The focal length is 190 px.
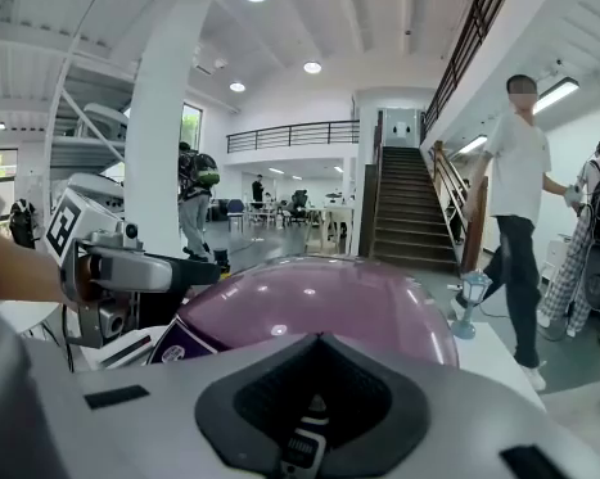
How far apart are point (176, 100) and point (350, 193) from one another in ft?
18.88

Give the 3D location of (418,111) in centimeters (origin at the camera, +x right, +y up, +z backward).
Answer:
(433.4, 492.2, -570.1)

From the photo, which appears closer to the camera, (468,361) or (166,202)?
(468,361)

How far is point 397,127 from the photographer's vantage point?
20.688ft

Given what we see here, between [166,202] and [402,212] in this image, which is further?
[402,212]

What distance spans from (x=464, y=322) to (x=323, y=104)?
763.7 centimetres

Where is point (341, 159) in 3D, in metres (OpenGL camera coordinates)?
(1.381, 2.772, -6.313)

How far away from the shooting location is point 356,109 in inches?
235.99

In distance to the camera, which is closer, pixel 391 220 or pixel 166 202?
pixel 166 202

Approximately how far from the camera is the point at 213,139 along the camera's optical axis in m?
6.95

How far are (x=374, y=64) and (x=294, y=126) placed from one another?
3.58 m

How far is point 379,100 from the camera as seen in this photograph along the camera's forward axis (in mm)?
5651

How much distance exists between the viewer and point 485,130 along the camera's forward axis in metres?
2.48

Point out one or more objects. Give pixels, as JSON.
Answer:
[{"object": "lid", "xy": [325, 298]}]

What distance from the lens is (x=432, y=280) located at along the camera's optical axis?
6.178 feet

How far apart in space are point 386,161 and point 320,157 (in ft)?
7.87

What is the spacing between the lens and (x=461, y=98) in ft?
6.00

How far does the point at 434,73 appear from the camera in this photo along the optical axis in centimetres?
419.3
